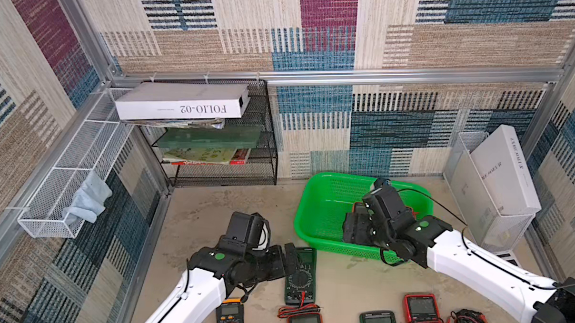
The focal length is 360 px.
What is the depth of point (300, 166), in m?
1.23
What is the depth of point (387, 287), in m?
0.98
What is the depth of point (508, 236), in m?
0.99
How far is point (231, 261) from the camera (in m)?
0.58
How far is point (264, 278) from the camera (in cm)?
74.2
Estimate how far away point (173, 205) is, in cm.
118.0
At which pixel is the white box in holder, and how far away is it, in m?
(499, 161), 0.983 m
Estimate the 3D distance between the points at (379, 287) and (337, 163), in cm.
45.2
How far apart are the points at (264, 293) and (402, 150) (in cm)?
63.6
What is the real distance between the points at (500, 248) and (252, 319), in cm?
74.1
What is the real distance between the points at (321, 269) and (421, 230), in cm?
45.6
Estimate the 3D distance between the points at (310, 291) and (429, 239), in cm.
44.1
